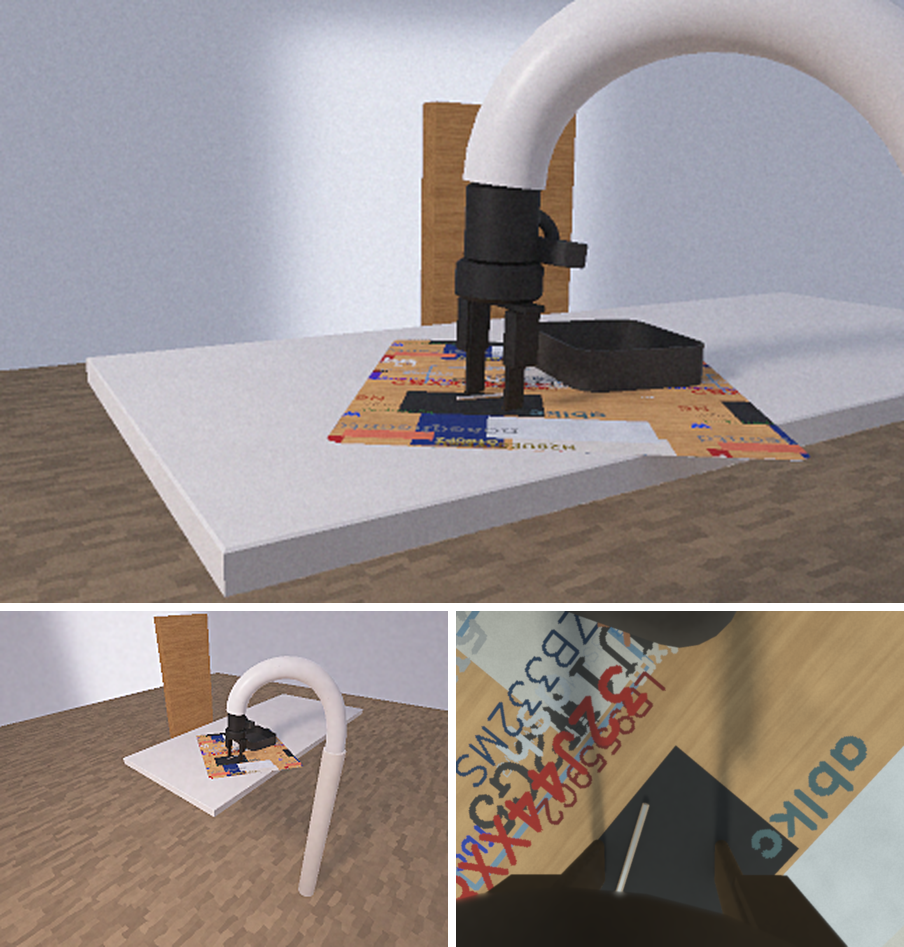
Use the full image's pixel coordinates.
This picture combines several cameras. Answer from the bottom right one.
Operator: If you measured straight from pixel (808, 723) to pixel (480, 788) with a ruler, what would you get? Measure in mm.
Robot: about 154 mm
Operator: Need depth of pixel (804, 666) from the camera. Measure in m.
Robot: about 0.120 m
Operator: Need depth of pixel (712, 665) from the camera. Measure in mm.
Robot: about 122 mm
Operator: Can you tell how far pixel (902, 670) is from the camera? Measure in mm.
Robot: about 119 mm
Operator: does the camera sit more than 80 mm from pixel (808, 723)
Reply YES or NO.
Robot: YES
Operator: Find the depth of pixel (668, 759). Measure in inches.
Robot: about 5.0 in
